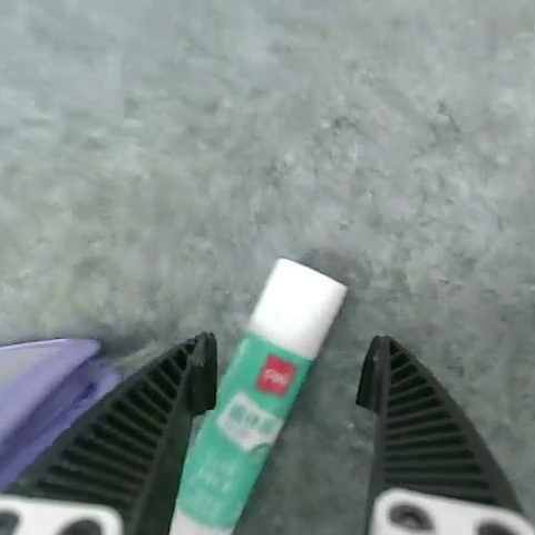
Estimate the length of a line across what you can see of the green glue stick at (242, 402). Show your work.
Physical size ≈ 1.9 cm
Opposite edges: (219, 391), (284, 422)
Size in the image = √((284 - 219)² + (422 - 391)²) = 72 px
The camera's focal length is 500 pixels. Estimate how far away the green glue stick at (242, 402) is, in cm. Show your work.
Distance = focal length · physical size / size in the image = 500 · 1.9 / 72 = 13.2 cm
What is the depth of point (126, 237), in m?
0.16
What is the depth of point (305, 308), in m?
0.13
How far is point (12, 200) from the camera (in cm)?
17.8
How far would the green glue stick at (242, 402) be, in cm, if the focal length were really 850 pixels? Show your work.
Distance = focal length · physical size / size in the image = 850 · 1.9 / 72 = 22.4 cm
